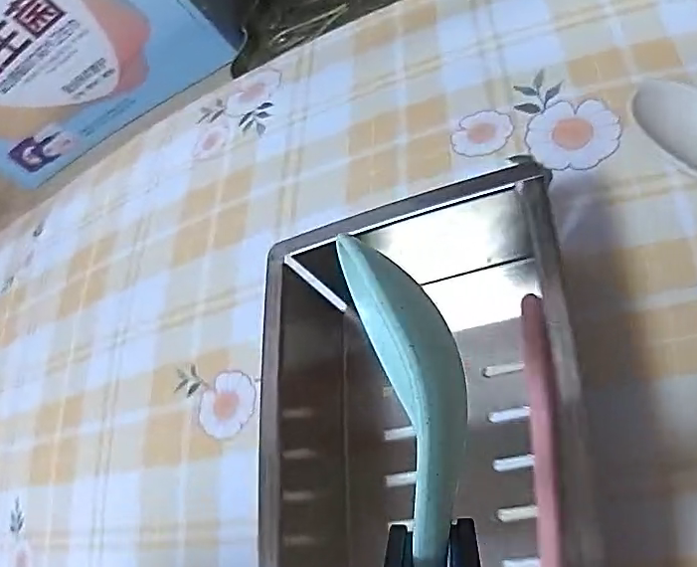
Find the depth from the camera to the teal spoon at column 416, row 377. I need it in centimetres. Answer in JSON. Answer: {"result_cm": 12.0}
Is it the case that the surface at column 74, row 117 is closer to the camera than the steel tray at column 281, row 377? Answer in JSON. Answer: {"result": false}
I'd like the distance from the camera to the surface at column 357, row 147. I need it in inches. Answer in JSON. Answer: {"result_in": 11.2}
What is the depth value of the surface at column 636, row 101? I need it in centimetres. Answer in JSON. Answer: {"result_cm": 19.5}
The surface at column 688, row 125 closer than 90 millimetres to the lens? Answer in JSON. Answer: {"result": false}
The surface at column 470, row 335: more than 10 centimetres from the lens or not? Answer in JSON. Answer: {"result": true}
